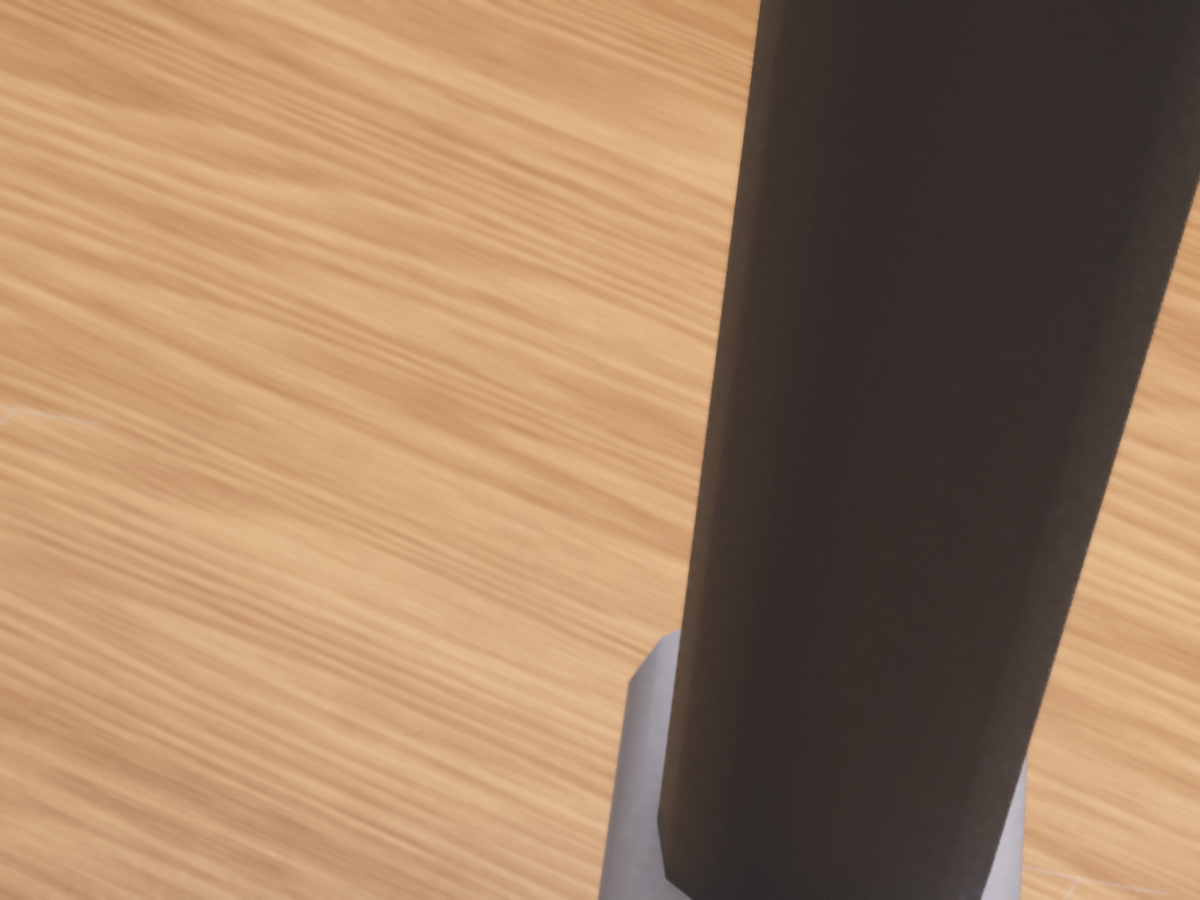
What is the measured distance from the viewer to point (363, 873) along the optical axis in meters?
0.776

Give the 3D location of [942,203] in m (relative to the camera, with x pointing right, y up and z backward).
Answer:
(0.045, 0.032, -0.412)

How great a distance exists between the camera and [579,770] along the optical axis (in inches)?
31.53

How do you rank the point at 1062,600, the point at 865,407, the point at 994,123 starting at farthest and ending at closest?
the point at 1062,600
the point at 865,407
the point at 994,123

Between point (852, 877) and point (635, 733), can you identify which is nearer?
point (852, 877)

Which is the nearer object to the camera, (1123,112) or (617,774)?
(1123,112)

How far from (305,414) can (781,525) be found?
0.389 m

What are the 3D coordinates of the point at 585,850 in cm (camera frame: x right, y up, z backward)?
(-0.4, -10.0, -78.7)

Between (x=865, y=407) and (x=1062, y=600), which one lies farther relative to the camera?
(x=1062, y=600)

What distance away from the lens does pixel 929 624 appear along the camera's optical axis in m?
0.489

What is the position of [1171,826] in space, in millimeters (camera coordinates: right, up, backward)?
(148, -97, -813)

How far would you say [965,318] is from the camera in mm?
430

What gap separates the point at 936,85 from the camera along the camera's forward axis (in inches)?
15.60

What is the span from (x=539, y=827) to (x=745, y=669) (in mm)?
280

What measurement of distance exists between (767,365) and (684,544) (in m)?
0.386

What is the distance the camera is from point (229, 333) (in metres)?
0.870

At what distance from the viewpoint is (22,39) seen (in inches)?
36.40

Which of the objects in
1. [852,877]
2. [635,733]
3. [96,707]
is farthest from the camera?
[96,707]

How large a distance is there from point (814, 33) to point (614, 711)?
424 millimetres

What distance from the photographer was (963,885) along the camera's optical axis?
57.4 cm

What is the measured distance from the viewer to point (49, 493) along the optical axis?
2.727 feet

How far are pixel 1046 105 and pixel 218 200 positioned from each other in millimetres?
529

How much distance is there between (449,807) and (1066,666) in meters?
0.172
